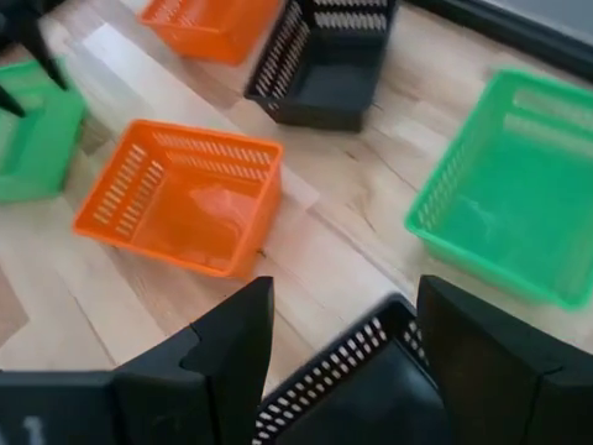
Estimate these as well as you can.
[request] Is the green basket @ (x=525, y=199) found to the left or right of the orange basket @ (x=179, y=205) in this wrist-cam image?
[reply] right
[request] Given the green basket @ (x=525, y=199), is the black basket @ (x=314, y=79) down or up from it in the picture?
[reply] up
[request] the spot where the black basket @ (x=314, y=79) is: what camera-relative move (left/right, up/down, forward/back) gets the orange basket @ (x=179, y=205) there?
[reply] right: 128 mm / up: 130 mm / forward: 30 mm
[request] Moving forward 390 mm, would the gripper's fingertips go farther than the green basket @ (x=525, y=199)? Return a boolean.
[reply] true
